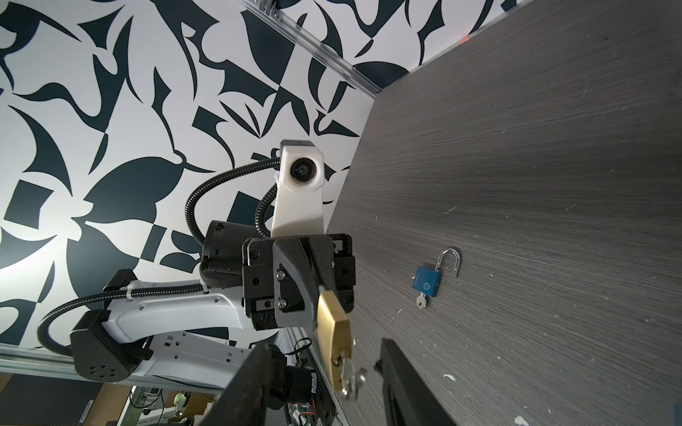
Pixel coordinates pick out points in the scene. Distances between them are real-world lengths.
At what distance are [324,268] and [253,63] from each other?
28.91 inches

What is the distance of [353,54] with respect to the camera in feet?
2.390

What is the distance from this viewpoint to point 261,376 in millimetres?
78

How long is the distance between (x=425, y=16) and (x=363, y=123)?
13.90 inches

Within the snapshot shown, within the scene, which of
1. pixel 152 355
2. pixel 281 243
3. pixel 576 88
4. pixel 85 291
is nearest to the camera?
pixel 281 243

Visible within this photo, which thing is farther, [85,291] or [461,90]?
[85,291]

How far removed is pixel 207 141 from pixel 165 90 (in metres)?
0.151

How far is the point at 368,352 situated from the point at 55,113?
850mm

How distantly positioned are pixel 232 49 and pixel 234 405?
2.694ft

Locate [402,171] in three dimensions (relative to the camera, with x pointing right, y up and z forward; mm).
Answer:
(166, 89, 520)

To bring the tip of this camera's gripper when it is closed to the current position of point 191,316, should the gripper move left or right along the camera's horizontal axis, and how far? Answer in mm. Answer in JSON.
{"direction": "left", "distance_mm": 176}

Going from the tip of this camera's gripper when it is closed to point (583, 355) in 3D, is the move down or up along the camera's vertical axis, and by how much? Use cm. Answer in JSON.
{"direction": "down", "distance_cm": 6.1}

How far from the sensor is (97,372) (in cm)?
32.8

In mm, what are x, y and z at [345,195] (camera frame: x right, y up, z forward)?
(57, 57, 733)

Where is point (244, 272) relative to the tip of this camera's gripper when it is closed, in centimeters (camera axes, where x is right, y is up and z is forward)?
(-6.7, 0.7, 10.4)

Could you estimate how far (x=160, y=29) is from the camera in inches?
24.10

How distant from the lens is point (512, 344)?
0.813ft

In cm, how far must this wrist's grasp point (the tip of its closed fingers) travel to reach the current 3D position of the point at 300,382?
49.4

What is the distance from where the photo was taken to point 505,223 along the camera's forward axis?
0.295 m

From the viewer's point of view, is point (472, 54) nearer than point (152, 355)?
No

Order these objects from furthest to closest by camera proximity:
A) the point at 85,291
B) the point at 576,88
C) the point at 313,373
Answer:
the point at 85,291 → the point at 313,373 → the point at 576,88

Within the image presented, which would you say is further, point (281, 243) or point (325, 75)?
point (325, 75)

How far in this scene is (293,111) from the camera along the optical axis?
759 millimetres

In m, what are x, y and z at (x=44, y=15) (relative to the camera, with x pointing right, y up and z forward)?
(-0.628, 0.424, 0.534)

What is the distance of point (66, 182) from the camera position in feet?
1.891

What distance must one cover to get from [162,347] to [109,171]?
482mm

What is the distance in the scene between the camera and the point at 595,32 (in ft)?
0.926
